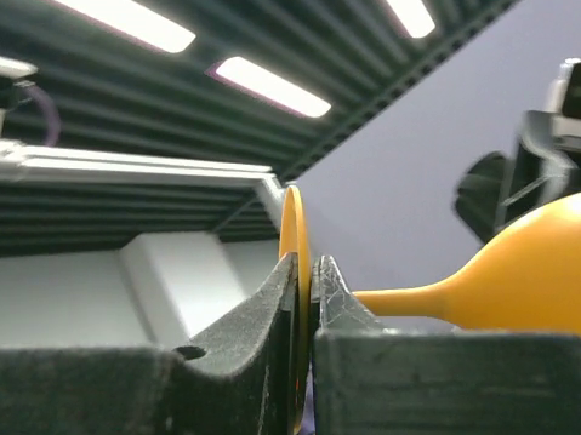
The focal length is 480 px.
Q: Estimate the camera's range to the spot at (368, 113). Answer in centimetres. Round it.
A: 416
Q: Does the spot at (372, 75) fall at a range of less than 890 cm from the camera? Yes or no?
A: Yes
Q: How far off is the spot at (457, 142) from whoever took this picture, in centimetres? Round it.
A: 81
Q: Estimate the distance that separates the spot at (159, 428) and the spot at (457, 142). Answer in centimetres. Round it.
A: 85
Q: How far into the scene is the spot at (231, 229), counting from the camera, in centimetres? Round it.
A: 432
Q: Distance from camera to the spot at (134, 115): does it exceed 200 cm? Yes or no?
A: Yes
